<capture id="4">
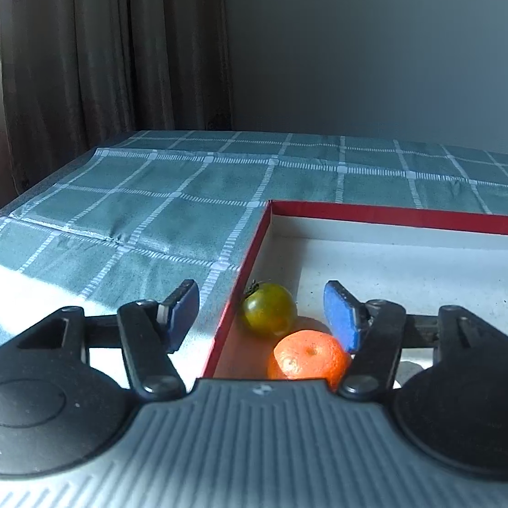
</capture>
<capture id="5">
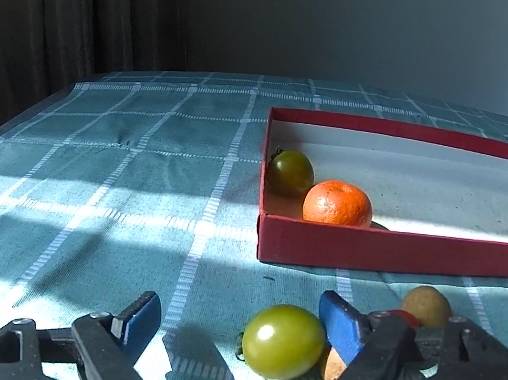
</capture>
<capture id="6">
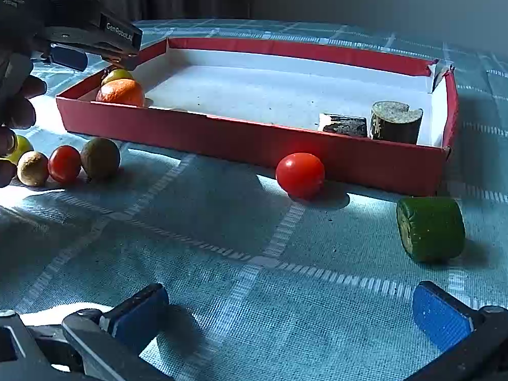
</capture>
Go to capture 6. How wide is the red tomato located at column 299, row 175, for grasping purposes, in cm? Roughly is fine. That'd be about 3 cm.
